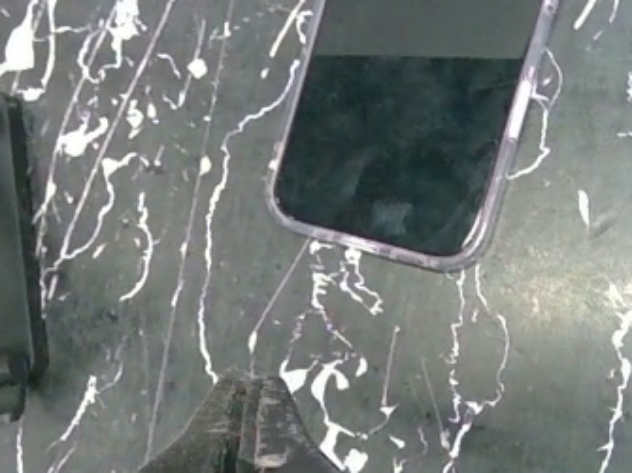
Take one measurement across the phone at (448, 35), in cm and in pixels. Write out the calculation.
Physical span ≈ 7.4 cm
Opposite edges: (323, 0), (537, 60)
Span in pixels = √((537 − 323)² + (60 − 0)²) = 222 px
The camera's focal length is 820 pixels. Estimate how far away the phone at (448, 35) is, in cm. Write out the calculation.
Distance = focal length × physical span / span in pixels = 820 × 7.4 / 222 = 27.3 cm
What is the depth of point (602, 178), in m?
0.25
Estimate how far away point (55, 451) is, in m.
0.31
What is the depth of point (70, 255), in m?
0.31
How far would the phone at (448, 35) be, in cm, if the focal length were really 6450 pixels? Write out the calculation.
Distance = focal length × physical span / span in pixels = 6450 × 7.4 / 222 = 215.0 cm
